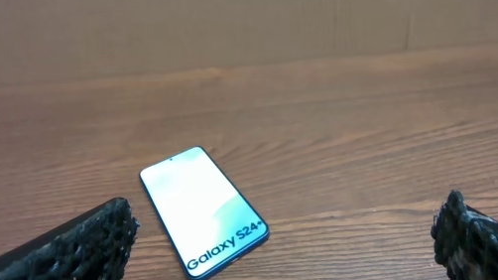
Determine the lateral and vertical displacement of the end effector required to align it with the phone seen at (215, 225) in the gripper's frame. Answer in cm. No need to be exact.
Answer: left by 7 cm and down by 15 cm
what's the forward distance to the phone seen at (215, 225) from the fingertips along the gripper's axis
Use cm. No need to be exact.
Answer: 14 cm
